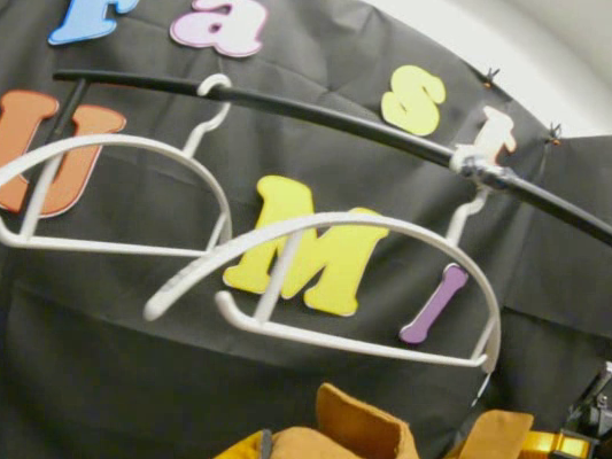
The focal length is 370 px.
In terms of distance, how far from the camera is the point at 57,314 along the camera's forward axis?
552mm

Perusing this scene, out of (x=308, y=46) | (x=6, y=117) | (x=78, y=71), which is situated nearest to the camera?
(x=78, y=71)

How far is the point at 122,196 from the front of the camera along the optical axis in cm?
61.6

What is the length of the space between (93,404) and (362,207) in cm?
74.8

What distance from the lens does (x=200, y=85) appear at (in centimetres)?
26.3

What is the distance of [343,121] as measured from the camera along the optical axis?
0.24 meters

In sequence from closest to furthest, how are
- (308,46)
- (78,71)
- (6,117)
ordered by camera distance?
(78,71)
(6,117)
(308,46)

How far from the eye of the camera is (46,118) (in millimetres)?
554

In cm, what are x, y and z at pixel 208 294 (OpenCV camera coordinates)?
(-17.9, 13.3, 64.4)

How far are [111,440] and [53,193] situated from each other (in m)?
0.61

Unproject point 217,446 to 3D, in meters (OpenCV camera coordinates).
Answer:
(-0.192, 0.541, 0.661)

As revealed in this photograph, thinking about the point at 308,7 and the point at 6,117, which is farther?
the point at 308,7

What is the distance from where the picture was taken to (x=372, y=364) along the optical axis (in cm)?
76.1

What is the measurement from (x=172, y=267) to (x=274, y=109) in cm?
46.5

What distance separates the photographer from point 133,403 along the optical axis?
603 millimetres

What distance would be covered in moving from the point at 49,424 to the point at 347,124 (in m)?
0.87

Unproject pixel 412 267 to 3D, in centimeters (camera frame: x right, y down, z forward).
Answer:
(25.7, 10.0, 84.9)

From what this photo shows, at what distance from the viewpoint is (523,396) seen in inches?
28.70

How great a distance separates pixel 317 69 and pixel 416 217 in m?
0.45

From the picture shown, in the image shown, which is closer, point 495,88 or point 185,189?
point 185,189

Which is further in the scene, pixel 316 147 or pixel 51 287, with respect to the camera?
pixel 316 147

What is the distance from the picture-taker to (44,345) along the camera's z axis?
54.4cm

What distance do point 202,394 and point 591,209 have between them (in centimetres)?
104.6
